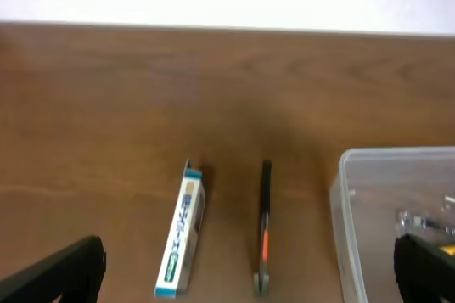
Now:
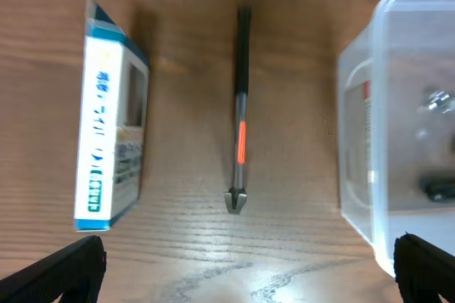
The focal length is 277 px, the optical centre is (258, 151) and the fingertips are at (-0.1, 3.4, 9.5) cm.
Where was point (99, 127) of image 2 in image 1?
[180, 225]
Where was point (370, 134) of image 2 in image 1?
[347, 240]
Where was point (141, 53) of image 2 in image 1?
[204, 187]
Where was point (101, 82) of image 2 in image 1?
[186, 200]
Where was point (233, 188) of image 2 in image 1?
[260, 273]
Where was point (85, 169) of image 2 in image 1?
[168, 251]
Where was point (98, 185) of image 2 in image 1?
[173, 263]
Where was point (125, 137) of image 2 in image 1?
[191, 236]
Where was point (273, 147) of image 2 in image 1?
[289, 253]
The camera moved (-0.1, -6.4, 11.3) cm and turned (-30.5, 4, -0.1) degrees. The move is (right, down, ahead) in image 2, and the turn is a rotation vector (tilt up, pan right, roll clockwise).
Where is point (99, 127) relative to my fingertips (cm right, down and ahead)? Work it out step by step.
Same point in image 1: (180, 225)
Lens distortion: small
Corrected for the turn = (180, 225) rotated by (30.5, -4, 0.1) degrees = (158, 74)
Shift in x = 158 - 99 = 59 px
Pixels from centre = 158 - 258 = -100 px
Depth = (focal length * move right - pixels from centre * move ahead) / shift = (277 * (-0.1) - (-100) * 11.3) / 59 = (-27.7 - (-1130)) / 59 = 1102.3 / 59 = 18.7 cm
Right of the camera = (x - centre x) * depth / focal length = (99 - 258) * 18.7 / 277 = -10.7 cm
Down from the camera = (y - centre y) * depth / focal length = (127 - 151) * 18.7 / 277 = -1.6 cm
Offset = (right, down, depth) - fingertips = (-10.7, -1.6, 18.7) - (-0.1, 3.4, 9.5) = (-10.6, -5.0, 9.2) cm
Between the fingers? no
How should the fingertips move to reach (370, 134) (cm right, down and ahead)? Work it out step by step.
Same point in image 1: (347, 240)
Lens distortion: small
Corrected for the turn = (347, 240) rotated by (30.5, -4, 0.1) degrees = (324, 88)
Shift in x = 324 - 370 = -46 px
Pixels from centre = 324 - 258 = 66 px
Depth = (focal length * move right - pixels from centre * move ahead) / shift = (277 * (-0.1) - 66 * 11.3) / (-46) = (-27.7 - 745.8) / (-46) = -773.5 / (-46) = 16.8 cm
Right of the camera = (x - centre x) * depth / focal length = (370 - 258) * 16.8 / 277 = 6.8 cm
Down from the camera = (y - centre y) * depth / focal length = (134 - 151) * 16.8 / 277 = -1.0 cm
Offset = (right, down, depth) - fingertips = (6.8, -1.0, 16.8) - (-0.1, 3.4, 9.5) = (6.9, -4.4, 7.3) cm
Between the fingers? no
